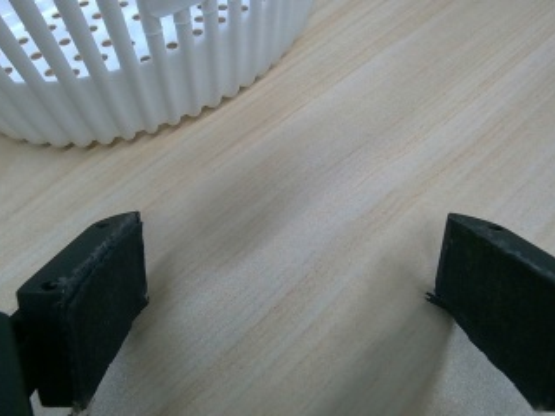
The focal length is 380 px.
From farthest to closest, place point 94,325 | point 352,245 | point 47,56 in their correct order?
point 352,245 → point 47,56 → point 94,325

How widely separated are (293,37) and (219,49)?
0.041m

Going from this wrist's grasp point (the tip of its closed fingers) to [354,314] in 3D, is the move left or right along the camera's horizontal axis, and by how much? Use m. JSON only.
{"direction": "right", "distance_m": 0.018}

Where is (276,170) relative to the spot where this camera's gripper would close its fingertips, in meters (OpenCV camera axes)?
(-0.004, -0.020, 0.015)

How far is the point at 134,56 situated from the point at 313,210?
70 millimetres

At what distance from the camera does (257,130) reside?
5.32 inches

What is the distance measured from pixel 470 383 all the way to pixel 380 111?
92 mm

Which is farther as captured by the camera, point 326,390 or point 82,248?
point 326,390

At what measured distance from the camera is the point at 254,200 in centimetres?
12.3

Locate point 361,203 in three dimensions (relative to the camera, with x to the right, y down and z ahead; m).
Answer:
(0.027, -0.001, 0.124)

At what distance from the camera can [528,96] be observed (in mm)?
147

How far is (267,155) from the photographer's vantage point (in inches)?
5.16

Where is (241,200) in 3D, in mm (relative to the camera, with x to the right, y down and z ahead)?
(-12, -3, 123)

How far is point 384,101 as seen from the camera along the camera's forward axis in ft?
0.471

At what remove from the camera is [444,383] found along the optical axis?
10.2cm

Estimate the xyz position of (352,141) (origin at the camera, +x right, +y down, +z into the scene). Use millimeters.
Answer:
(27, -24, 135)

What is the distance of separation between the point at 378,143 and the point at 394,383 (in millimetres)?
78

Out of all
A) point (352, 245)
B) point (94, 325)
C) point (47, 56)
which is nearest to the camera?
point (94, 325)

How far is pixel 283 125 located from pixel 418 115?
0.050m

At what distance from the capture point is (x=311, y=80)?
0.481ft

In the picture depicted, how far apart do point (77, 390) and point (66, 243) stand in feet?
0.212

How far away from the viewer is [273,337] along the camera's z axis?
0.105 metres

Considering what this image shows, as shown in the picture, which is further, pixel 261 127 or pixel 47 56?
pixel 261 127

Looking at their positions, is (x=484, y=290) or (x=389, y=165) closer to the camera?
(x=484, y=290)

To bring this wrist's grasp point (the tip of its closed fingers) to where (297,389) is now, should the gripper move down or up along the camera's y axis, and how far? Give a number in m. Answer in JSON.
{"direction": "down", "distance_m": 0.040}

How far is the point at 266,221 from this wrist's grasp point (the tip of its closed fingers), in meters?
0.010

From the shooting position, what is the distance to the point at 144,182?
0.408 feet
